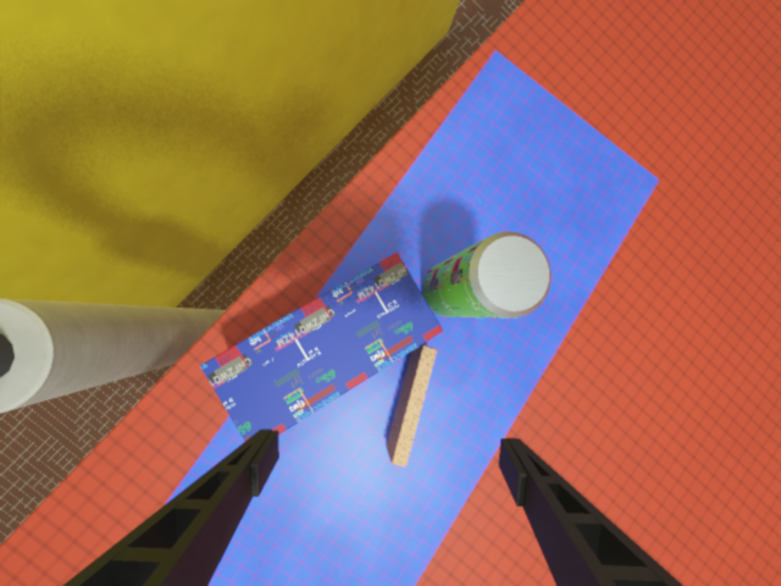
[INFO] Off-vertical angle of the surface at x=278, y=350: 90 deg
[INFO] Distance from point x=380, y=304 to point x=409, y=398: 0.09 m
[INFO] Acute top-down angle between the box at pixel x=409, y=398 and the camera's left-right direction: 74 deg
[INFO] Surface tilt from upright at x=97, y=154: 0 deg
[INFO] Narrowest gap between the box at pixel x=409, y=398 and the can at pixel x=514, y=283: 0.03 m
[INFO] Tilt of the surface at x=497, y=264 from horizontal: 0 deg
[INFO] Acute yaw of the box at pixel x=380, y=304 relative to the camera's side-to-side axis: 31 deg
